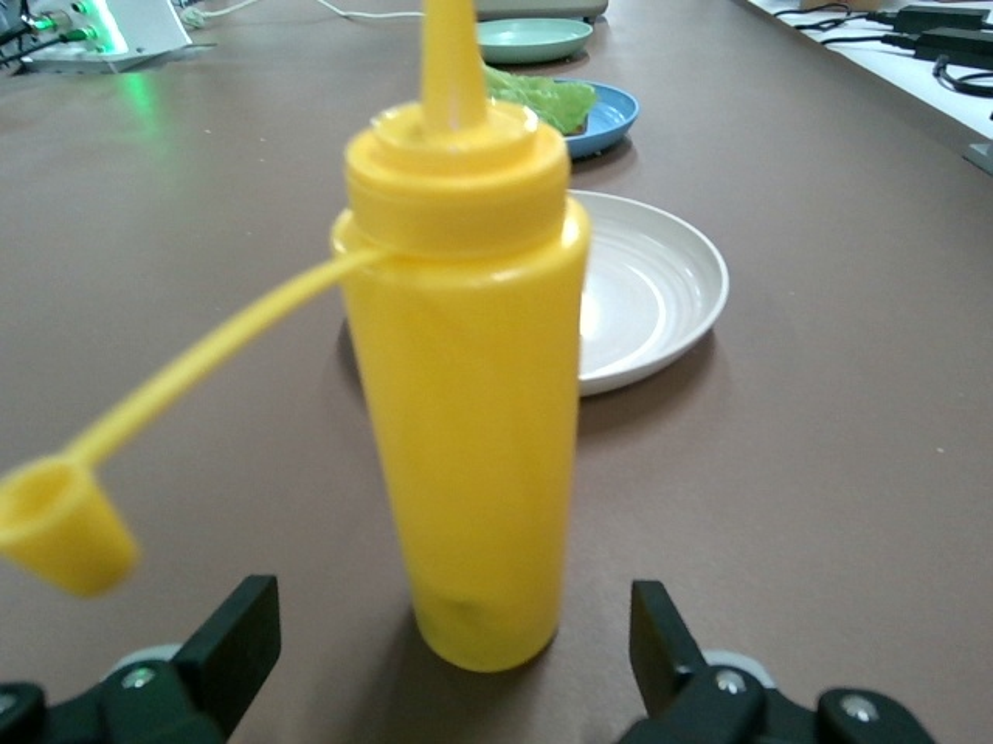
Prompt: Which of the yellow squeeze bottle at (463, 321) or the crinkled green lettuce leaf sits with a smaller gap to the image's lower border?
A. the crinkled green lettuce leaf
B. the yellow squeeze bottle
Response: B

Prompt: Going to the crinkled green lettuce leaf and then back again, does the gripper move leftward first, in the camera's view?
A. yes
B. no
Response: B

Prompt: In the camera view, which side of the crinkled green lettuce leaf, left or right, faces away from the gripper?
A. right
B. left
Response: A

